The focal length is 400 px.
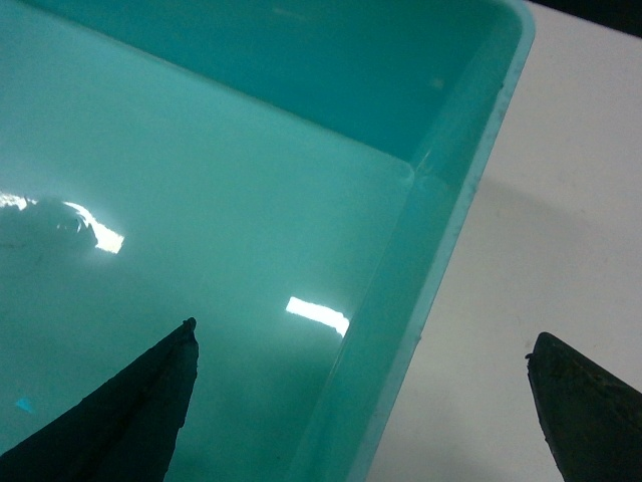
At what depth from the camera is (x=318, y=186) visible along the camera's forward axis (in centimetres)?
20.4

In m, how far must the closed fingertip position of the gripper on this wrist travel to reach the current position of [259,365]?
0.09

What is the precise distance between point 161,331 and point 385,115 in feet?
0.47

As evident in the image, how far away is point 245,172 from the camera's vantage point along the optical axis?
0.670 ft

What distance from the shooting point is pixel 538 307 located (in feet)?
0.62

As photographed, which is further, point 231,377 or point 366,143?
point 366,143

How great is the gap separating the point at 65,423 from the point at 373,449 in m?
0.06

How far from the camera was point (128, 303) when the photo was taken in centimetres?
18.7

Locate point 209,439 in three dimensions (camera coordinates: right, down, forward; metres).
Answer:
(-0.051, 0.081, 0.171)

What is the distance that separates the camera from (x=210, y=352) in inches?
7.14

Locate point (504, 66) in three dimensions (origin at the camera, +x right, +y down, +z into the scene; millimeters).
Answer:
(51, -53, 115)

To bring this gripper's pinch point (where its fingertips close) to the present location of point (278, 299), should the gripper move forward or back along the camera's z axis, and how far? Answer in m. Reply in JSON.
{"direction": "forward", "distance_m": 0.088}

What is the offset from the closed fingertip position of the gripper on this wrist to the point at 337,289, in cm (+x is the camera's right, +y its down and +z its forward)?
(-0.5, -0.4, 9.0)

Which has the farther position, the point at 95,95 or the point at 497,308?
the point at 95,95

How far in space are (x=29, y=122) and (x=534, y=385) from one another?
0.26 metres

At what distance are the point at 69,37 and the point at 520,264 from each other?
269 mm

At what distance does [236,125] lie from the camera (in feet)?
0.69

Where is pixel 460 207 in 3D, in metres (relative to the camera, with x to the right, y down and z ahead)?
(0.033, -0.010, 0.099)

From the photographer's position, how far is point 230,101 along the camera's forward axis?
214mm

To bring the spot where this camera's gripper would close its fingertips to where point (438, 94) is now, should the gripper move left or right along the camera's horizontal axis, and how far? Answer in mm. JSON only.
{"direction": "right", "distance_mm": 36}

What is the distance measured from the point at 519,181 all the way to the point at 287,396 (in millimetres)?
156

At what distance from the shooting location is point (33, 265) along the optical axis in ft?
0.62

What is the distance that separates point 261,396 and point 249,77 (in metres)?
0.15

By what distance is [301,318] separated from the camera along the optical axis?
0.614 ft
